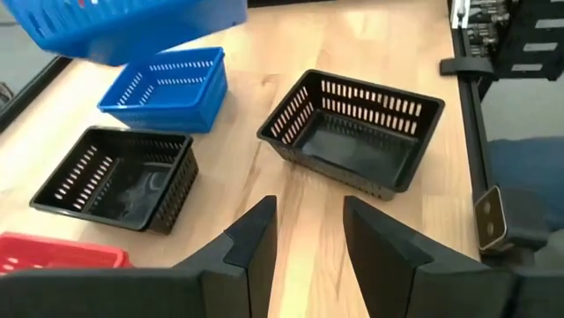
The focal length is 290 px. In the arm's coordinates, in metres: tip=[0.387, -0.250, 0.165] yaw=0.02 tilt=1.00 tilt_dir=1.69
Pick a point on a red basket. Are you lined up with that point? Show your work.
Red basket: at (28, 252)
Going straight down, the gripper lands at: (328, 302)
Error right in the image ≈ -0.283 m
Error up in the image ≈ 0.045 m
Image right, in the arm's axes = (cos(yaw), sin(yaw)) = (cos(0.02), sin(0.02)) = (1.000, 0.020)
Image up, in the arm's axes = (-sin(yaw), cos(yaw)) = (-0.020, 1.000)
Move = error right · image right + error up · image up = -0.283 · (1.000, 0.020) + 0.045 · (-0.020, 1.000) = (-0.284, 0.039) m
Goal = tip + move = (0.387, -0.250) + (-0.284, 0.039) = (0.103, -0.211) m
Distance to move = √((-0.284)² + 0.039²) = 0.287 m
Lined up (within 0.02 m)? 0.287 ≥ 0.02, so no
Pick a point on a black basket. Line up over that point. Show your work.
Black basket: at (349, 127)
Going straight down, the gripper lands at: (328, 302)
Error right in the image ≈ 0.043 m
Error up in the image ≈ 0.188 m
Image right, in the arm's axes = (cos(yaw), sin(yaw)) = (cos(0.02), sin(0.02)) = (1.000, 0.020)
Image up, in the arm's axes = (-sin(yaw), cos(yaw)) = (-0.020, 1.000)
Move = error right · image right + error up · image up = 0.043 · (1.000, 0.020) + 0.188 · (-0.020, 1.000) = (0.039, 0.189) m
Goal = tip + move = (0.387, -0.250) + (0.039, 0.189) = (0.426, -0.061) m
Distance to move = √(0.039² + 0.189²) = 0.193 m
Already lined up (within 0.02 m)? 0.193 ≥ 0.02, so no
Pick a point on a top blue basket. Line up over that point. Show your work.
Top blue basket: at (110, 32)
Going straight down, the gripper lands at: (328, 302)
Error right in the image ≈ -0.114 m
Error up in the image ≈ 0.117 m
Image right, in the arm's axes = (cos(yaw), sin(yaw)) = (cos(0.02), sin(0.02)) = (1.000, 0.020)
Image up, in the arm's axes = (-sin(yaw), cos(yaw)) = (-0.020, 1.000)
Move = error right · image right + error up · image up = -0.114 · (1.000, 0.020) + 0.117 · (-0.020, 1.000) = (-0.116, 0.115) m
Goal = tip + move = (0.387, -0.250) + (-0.116, 0.115) = (0.271, -0.135) m
Distance to move = √((-0.116)² + 0.115²) = 0.163 m
Already lined up (within 0.02 m)? 0.163 ≥ 0.02, so no
